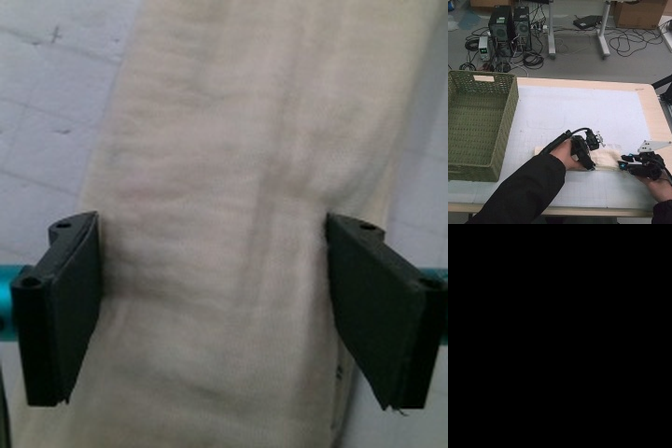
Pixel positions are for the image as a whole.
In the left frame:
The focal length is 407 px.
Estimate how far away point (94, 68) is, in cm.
11.6
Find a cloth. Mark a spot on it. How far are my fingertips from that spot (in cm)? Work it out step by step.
Where the fingertips would meet: at (206, 250), depth ~ 11.4 cm
Cloth: at (234, 187), depth ~ 8.9 cm
Ahead = object depth - fingertip depth = 8.9 - 11.4 = -2.5 cm
Right of the fingertips ~ 0.4 cm
Down from the fingertips ~ -1.5 cm
Straight-line distance = sqrt(ahead**2 + right**2 + down**2) = sqrt((-2.5)**2 + 0.4**2 + (-1.5)**2) = 2.9 cm
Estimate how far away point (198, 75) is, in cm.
9.6
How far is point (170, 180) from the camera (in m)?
0.09
